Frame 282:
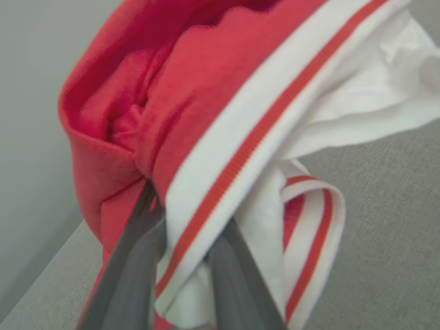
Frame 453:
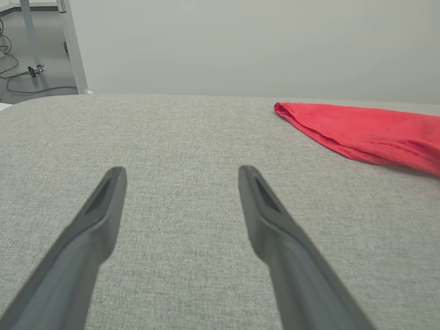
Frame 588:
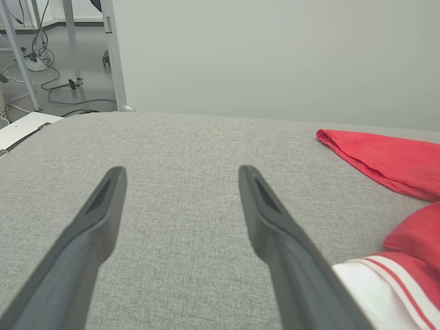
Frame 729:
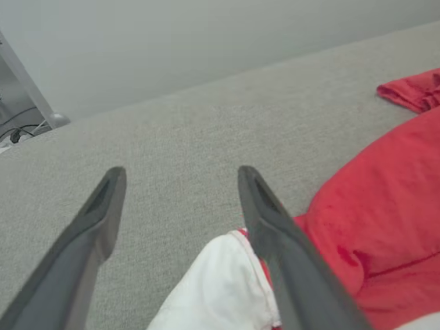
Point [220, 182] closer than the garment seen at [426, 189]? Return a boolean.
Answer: false
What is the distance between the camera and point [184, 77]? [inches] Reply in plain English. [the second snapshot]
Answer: The depth is 25 in.
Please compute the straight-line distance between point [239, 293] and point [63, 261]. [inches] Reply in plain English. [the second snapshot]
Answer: Estimated: 5 in.
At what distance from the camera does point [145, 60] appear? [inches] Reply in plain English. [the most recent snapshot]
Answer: Maybe 22 in.
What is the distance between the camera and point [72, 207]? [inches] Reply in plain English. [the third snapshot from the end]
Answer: About 8 in from the camera.
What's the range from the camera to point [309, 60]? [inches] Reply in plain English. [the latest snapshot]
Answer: 15 in, roughly.
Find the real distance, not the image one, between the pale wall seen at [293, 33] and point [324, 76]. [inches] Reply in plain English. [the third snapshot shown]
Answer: Around 4 in, point to point.
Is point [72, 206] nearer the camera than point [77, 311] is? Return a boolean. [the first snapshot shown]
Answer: false
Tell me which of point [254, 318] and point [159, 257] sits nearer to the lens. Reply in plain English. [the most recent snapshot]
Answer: That would be point [254, 318].
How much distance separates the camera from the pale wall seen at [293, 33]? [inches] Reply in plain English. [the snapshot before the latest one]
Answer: 22 in.
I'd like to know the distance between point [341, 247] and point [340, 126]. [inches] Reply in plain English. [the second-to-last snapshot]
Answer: About 9 in, straight-line.
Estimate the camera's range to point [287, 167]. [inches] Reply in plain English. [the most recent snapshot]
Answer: 10 in.
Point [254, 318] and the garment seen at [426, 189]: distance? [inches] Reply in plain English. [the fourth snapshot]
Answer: About 5 in.
